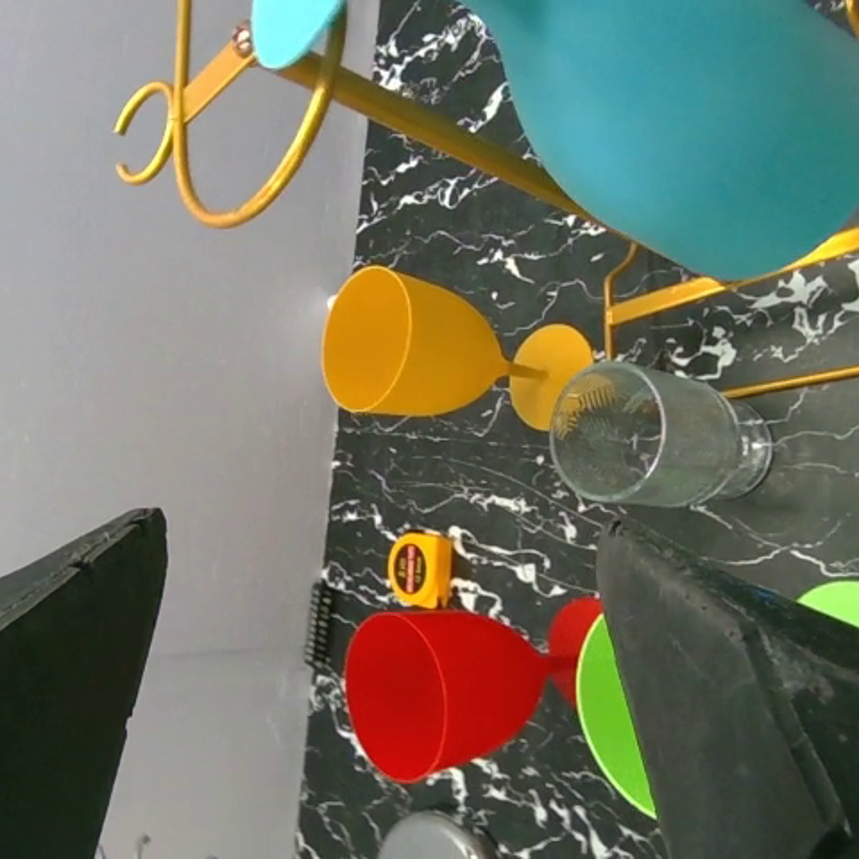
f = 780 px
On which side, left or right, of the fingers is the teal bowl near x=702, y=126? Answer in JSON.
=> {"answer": "right"}
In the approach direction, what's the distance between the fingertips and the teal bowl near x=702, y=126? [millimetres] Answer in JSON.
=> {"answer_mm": 112}
